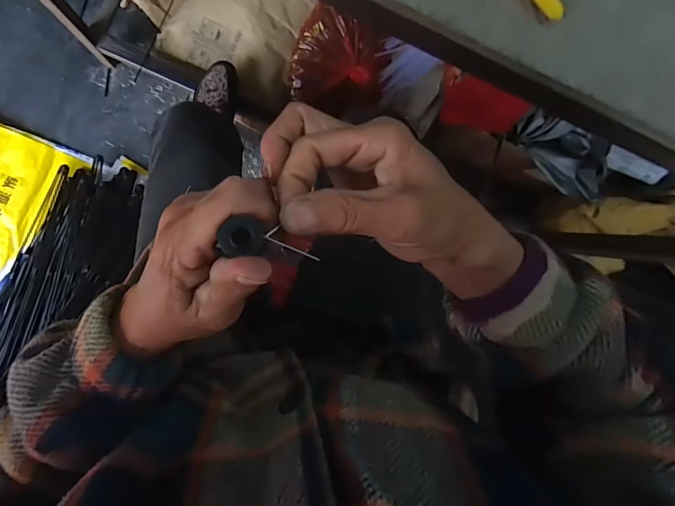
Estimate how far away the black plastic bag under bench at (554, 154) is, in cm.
87.9
